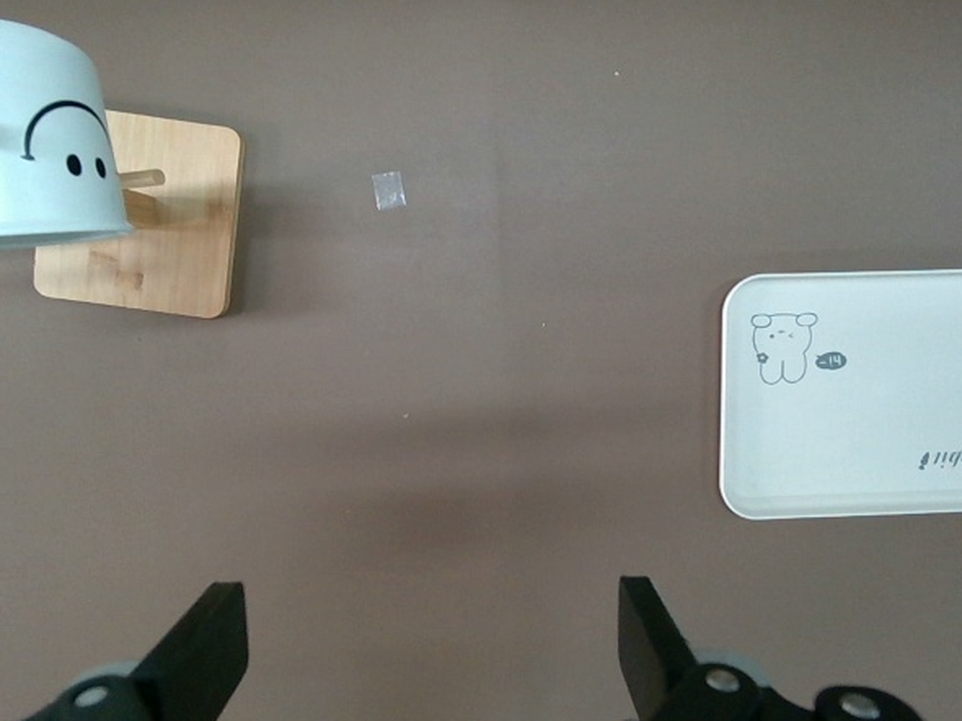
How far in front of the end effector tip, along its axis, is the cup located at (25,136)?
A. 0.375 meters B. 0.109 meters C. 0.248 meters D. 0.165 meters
B. 0.109 meters
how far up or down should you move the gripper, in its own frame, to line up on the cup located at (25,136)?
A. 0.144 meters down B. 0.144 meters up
B. 0.144 meters up
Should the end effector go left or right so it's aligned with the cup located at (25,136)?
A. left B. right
A. left
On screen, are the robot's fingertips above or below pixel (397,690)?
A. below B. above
B. above
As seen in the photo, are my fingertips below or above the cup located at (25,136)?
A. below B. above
A. below
